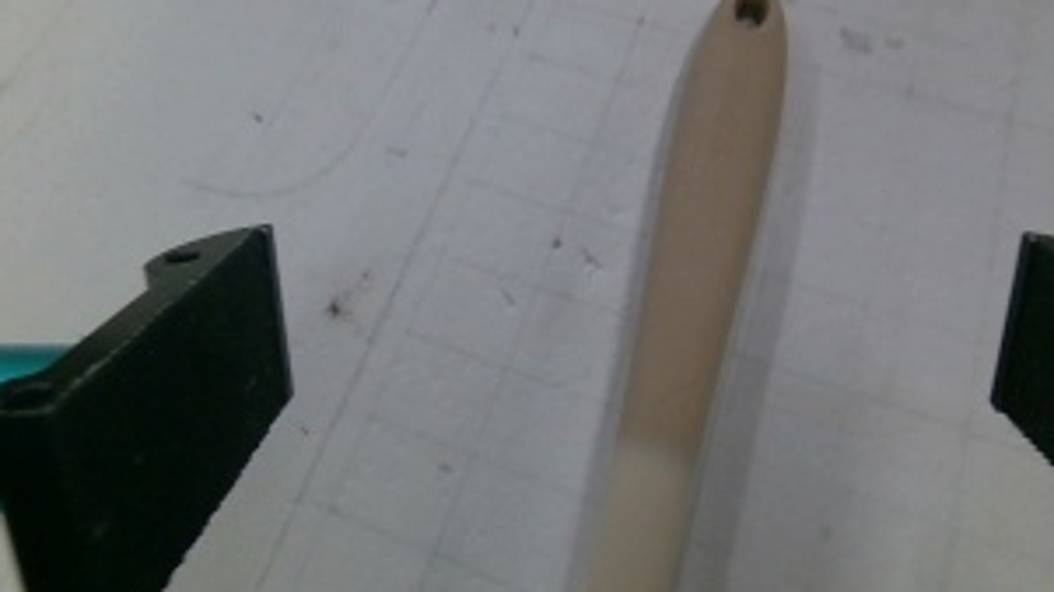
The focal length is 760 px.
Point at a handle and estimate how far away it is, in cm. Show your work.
Position in the image: (709, 232)
Endpoints: (640, 303), (732, 323)
Size in pixels = sqrt((732 - 640)**2 + (323 - 303)**2) = 94 px
Real size ~ 1.9 cm
Distance = focal length * real size / size in pixels = 760 * 1.9 / 94 = 15.4 cm
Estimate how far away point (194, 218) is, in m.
0.185
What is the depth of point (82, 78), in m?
0.204
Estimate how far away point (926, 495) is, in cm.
15.2
